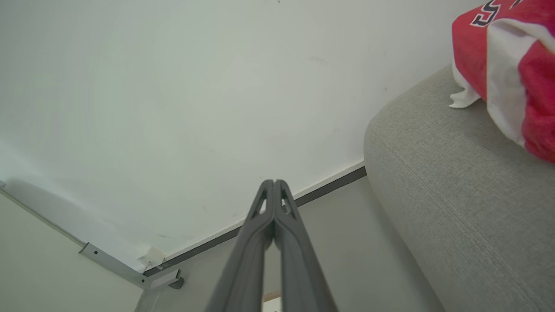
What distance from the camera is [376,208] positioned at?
639 millimetres

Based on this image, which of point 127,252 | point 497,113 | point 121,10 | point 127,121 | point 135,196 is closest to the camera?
point 497,113

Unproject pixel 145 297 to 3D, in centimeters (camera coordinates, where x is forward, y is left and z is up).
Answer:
(87.3, 55.3, -52.7)

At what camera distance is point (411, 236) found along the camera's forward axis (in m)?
0.290

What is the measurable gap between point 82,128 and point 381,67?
0.929 meters

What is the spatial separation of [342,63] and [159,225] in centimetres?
92.3

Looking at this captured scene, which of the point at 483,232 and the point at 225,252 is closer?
the point at 483,232

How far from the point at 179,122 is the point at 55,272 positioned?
0.651 meters

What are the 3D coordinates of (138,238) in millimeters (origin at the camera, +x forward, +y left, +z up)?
(951, 628, -295)

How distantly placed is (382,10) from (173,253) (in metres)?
1.194

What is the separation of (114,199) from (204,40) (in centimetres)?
70.1

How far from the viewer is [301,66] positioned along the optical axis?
1.844ft

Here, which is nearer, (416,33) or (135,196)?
(416,33)

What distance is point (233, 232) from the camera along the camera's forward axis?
916mm

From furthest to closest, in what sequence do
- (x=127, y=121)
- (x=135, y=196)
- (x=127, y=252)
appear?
(x=127, y=252) > (x=135, y=196) > (x=127, y=121)

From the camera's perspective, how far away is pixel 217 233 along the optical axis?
0.920 meters

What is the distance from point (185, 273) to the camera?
0.949 metres

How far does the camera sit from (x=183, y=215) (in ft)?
2.854

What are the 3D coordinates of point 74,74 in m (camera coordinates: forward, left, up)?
(0.571, 0.569, 0.280)

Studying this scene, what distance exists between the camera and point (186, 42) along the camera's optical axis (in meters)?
0.531

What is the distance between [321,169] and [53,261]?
95.9 cm

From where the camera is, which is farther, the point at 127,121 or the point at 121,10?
the point at 127,121

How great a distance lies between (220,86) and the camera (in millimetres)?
593
